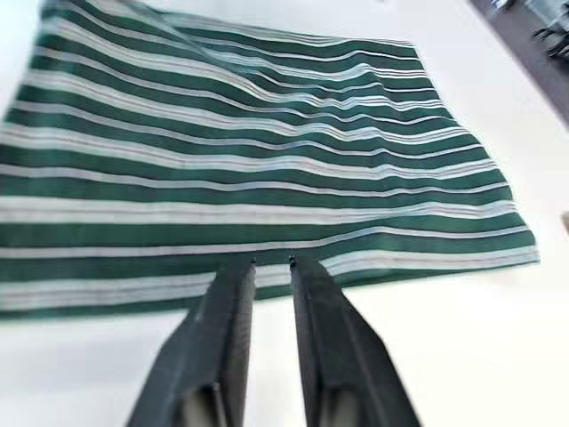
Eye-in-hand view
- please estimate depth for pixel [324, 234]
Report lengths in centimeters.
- Roughly 17.5 centimeters from the viewpoint.
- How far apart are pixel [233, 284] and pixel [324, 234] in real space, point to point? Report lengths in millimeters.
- Roughly 111 millimeters.
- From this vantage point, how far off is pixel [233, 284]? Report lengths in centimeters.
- Approximately 7.3 centimeters.
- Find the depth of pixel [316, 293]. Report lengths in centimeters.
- Around 7.0 centimeters.
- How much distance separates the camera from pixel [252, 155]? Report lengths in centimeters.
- It's roughly 18.5 centimeters from the lens.
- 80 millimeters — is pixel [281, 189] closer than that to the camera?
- No.
